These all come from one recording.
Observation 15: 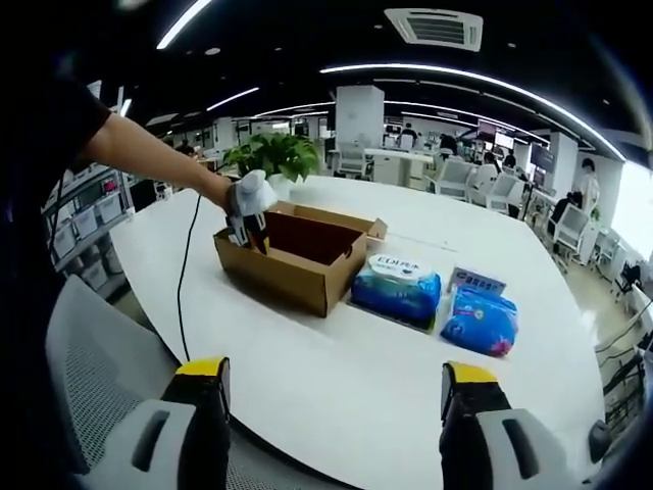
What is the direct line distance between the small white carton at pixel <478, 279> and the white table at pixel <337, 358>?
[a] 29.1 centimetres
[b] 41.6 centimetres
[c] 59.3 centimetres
[a]
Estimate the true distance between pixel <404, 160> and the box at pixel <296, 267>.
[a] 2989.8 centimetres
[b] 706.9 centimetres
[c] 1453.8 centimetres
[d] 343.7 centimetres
[d]
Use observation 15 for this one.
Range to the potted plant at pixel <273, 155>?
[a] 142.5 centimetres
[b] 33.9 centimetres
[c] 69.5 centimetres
[c]
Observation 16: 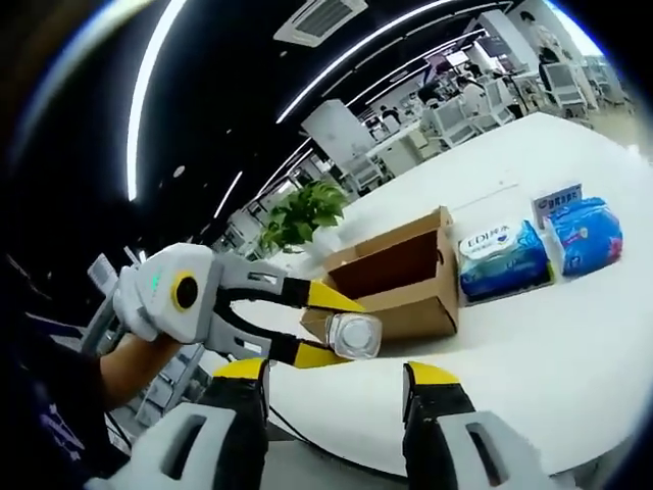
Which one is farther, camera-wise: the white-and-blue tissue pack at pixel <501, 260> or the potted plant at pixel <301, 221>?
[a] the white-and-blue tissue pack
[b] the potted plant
[b]
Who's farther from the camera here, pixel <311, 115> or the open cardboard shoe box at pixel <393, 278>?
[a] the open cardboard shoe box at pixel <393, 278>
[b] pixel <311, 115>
[b]
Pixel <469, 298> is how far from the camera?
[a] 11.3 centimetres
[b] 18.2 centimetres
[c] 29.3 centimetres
[c]
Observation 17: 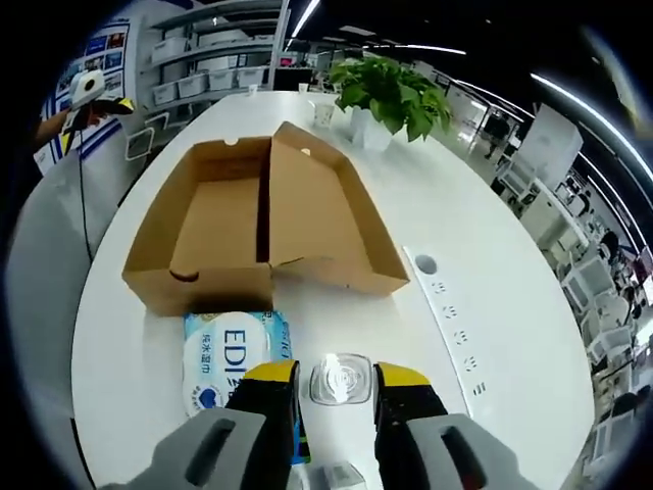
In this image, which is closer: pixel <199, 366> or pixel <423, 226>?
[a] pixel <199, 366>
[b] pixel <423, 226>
[a]
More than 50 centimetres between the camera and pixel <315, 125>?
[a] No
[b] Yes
[b]
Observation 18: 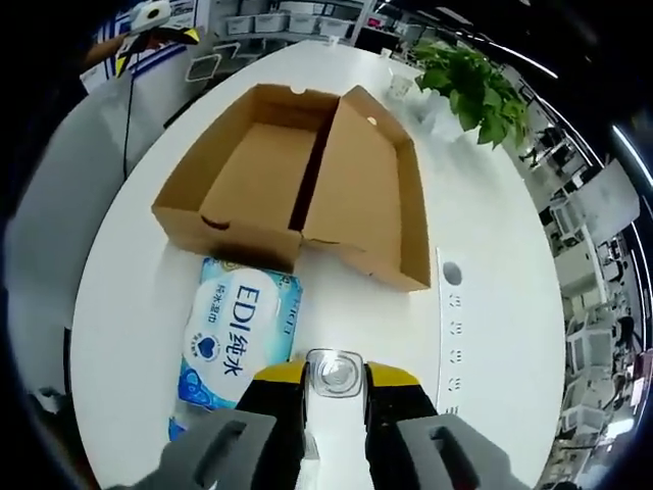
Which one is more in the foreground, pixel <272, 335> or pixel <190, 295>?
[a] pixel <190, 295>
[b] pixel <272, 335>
[b]
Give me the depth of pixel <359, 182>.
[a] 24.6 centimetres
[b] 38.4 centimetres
[a]
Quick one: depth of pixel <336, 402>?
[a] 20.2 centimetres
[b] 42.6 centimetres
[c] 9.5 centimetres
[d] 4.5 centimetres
[a]
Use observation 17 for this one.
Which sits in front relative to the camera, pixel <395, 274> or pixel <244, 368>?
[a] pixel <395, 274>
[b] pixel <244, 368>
[b]
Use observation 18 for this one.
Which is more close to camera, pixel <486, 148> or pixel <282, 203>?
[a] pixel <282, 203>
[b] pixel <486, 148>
[a]
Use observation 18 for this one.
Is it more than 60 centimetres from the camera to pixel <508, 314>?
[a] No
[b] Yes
[a]
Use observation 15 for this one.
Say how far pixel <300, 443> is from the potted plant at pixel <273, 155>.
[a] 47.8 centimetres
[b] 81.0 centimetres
[b]
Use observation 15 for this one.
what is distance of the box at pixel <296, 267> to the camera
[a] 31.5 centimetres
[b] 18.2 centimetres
[a]
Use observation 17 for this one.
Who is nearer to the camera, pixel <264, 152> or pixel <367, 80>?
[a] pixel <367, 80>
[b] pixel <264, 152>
[b]
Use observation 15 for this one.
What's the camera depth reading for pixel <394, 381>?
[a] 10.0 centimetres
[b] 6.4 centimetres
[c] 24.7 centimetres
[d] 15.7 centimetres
[c]
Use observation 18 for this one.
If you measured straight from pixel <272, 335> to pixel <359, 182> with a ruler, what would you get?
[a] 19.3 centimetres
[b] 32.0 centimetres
[a]
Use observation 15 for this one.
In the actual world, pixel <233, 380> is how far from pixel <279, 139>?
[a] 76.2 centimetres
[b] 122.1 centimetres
[a]
